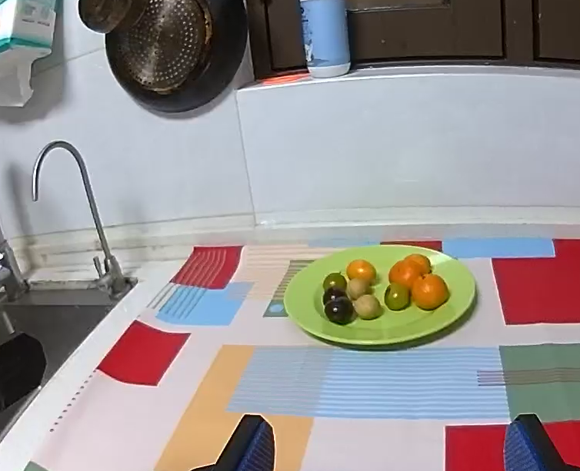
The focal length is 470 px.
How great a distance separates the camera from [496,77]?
0.534m

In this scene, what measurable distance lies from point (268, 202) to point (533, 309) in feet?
1.296

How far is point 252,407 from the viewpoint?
408mm

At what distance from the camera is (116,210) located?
77.6 centimetres

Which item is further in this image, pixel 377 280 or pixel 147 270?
pixel 147 270

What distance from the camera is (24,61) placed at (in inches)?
24.66

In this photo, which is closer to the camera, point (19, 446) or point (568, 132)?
point (19, 446)

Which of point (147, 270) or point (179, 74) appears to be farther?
point (147, 270)

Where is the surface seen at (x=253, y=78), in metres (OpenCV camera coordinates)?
(-0.062, -0.236, 0.688)

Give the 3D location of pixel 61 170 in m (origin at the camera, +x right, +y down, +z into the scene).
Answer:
(-0.412, -0.124, 0.773)

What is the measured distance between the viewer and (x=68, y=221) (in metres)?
0.816

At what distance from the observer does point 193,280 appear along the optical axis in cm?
65.9

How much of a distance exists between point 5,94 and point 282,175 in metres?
0.510

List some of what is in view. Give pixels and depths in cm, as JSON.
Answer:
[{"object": "green plate", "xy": [452, 317], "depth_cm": 45.3}, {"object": "fruits", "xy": [393, 293], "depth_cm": 50.3}]

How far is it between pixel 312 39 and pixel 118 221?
437 mm

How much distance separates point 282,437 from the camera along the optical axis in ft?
1.210

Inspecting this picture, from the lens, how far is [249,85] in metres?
0.646

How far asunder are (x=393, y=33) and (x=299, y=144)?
204 mm
